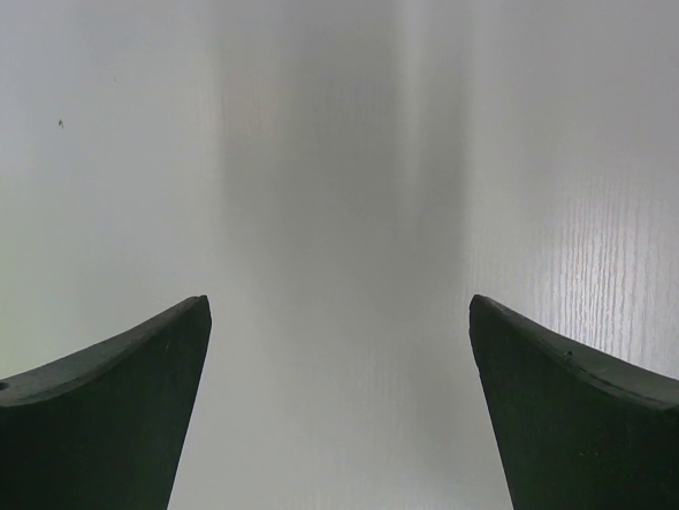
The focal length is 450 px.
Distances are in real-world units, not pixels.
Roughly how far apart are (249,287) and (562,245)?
204 millimetres

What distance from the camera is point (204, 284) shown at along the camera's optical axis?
334 mm

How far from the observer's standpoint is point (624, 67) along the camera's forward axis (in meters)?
0.239

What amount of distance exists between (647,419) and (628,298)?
0.227 m

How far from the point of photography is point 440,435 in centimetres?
30.1

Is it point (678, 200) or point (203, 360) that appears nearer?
point (203, 360)

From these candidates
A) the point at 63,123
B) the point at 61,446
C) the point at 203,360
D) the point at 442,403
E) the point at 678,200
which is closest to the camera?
the point at 61,446

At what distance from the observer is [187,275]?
1.107 feet

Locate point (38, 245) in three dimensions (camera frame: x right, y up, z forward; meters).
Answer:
(-0.250, 0.008, 0.376)

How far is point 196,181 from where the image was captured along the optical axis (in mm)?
324

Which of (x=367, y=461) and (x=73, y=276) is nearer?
(x=367, y=461)

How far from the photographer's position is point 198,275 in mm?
335

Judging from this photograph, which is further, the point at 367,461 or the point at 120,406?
the point at 367,461

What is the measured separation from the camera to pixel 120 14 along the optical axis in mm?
322

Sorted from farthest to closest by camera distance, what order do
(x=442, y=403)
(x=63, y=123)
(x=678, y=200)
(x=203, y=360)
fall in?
(x=63, y=123) > (x=442, y=403) > (x=678, y=200) > (x=203, y=360)

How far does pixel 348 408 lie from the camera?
316mm

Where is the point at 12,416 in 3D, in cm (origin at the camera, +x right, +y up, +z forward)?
(-4.5, -2.2, 6.2)

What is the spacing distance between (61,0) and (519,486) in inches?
16.30

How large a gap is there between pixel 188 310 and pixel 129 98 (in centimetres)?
26.2

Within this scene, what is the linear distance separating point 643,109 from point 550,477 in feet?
0.734

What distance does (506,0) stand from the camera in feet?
0.820

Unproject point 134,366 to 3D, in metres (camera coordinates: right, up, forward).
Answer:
(-0.044, -0.024, 0.097)

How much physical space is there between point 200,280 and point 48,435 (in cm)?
27.1
